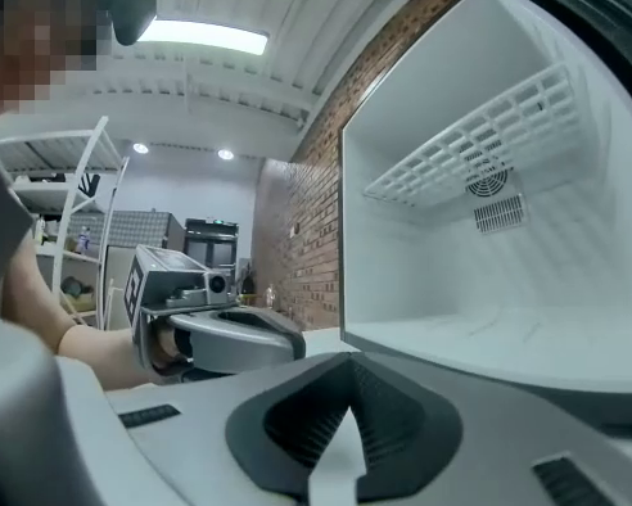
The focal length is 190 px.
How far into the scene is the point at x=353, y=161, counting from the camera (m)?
about 0.37 meters

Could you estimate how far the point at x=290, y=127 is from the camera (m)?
about 2.12 meters

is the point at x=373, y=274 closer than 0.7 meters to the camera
yes

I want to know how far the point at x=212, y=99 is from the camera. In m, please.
about 1.80 meters

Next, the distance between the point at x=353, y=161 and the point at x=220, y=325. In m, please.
about 0.37 meters

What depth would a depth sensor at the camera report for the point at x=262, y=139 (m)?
about 2.10 meters

